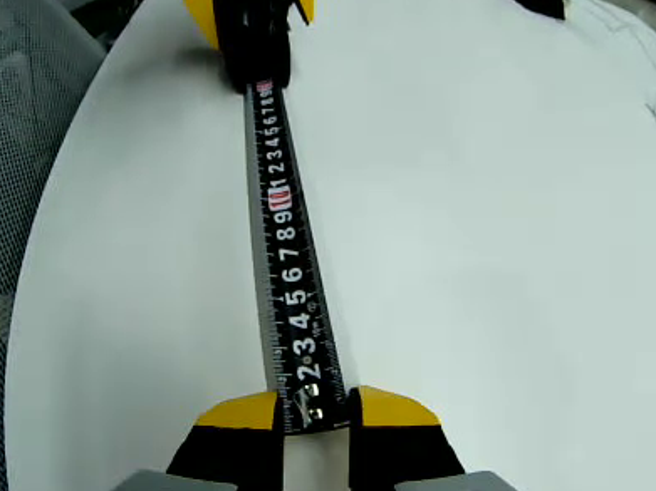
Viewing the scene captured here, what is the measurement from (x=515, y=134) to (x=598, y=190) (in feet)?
0.234

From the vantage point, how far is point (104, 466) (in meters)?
0.108

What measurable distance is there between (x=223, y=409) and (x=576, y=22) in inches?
24.11

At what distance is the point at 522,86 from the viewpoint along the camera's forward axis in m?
0.242

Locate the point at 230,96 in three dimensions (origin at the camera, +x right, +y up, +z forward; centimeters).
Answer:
(-6.7, 10.3, 22.4)

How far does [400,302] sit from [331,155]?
0.092 metres

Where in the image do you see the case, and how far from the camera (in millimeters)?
(255, 24), 187 millimeters

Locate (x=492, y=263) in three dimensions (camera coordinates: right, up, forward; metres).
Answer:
(0.081, -0.010, 0.162)

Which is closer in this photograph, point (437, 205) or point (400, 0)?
point (437, 205)

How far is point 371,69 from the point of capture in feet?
0.789

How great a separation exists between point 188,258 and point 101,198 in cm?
7.7

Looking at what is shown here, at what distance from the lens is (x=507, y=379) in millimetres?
134

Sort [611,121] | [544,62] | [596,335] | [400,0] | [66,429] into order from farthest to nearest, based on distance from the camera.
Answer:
[400,0] → [544,62] → [611,121] → [596,335] → [66,429]

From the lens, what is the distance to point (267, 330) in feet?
0.474

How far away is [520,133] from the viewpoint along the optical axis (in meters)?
0.211

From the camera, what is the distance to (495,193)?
0.603ft

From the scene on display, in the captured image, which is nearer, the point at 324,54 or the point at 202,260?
the point at 202,260

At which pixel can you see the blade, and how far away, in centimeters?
(282,225), 16.2 centimeters

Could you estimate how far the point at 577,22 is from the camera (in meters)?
0.359
